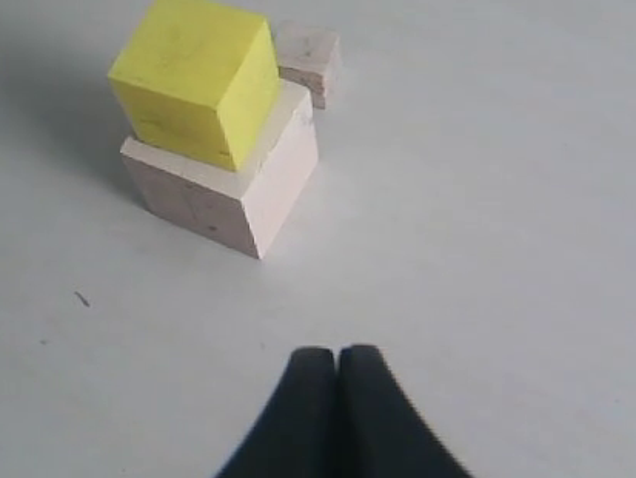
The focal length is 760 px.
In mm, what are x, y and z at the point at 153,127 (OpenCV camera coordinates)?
(-87, -59, 401)

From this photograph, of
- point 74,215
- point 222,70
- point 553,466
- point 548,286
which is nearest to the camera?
point 222,70

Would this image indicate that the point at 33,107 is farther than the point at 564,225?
Yes

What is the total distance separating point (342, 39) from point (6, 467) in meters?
0.350

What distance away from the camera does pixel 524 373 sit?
0.433 metres

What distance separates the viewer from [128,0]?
22.73 inches

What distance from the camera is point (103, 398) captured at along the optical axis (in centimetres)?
44.5

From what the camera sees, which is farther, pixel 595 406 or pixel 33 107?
pixel 33 107

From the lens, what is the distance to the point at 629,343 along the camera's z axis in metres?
0.435

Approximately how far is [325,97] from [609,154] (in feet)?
0.620

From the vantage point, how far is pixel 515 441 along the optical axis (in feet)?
1.368

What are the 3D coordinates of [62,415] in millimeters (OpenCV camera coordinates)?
(-145, 100, 443)

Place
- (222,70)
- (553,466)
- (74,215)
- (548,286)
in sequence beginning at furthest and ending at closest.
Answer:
(74,215)
(548,286)
(553,466)
(222,70)

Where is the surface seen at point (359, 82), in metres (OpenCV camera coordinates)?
(0.029, -0.110, 0.528)

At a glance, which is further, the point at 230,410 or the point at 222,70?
the point at 230,410

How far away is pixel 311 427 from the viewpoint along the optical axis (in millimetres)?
92

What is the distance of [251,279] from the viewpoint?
1.541ft

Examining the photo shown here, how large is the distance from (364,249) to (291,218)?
0.051 meters

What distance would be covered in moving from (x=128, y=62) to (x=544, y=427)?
29.0 centimetres

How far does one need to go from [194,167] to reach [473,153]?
0.619 ft

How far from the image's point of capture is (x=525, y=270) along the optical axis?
45.9cm

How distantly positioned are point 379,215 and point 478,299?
8.1 cm

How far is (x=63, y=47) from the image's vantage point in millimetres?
562
